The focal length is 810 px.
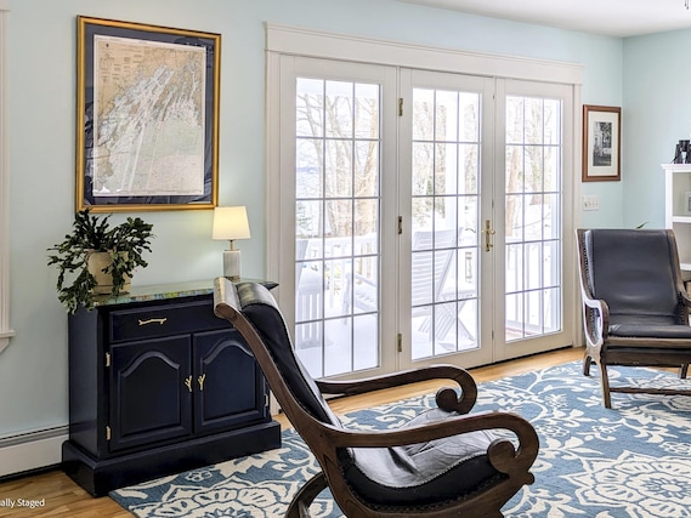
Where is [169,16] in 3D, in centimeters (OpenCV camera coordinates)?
(-89, -123, 410)

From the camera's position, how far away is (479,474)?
7.82 feet

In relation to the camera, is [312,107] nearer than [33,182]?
No

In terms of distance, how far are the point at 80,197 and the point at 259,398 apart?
1293mm

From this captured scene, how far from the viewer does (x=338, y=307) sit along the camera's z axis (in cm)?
495

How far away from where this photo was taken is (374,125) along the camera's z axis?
16.5 feet

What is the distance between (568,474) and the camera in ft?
11.8

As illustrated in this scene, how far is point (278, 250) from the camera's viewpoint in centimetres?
463

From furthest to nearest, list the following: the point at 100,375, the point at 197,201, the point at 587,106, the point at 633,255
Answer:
the point at 587,106, the point at 633,255, the point at 197,201, the point at 100,375

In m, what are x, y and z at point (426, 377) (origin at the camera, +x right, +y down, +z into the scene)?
(0.30, 0.44, 2.96)

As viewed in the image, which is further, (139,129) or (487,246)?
(487,246)

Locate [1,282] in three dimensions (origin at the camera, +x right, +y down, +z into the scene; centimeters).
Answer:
(-154, 10, 362)

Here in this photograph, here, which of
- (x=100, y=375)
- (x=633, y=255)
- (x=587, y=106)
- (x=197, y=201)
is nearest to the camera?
(x=100, y=375)

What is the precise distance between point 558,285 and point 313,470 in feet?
10.6

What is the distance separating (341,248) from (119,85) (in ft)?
5.46

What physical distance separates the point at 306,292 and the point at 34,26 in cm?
205

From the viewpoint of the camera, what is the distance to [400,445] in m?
2.37

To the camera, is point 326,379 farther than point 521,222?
No

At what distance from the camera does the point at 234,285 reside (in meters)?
2.75

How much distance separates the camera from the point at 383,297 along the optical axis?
16.9ft

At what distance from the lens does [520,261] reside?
597 cm

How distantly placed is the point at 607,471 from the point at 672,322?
1.76 meters

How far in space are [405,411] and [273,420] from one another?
32.4 inches
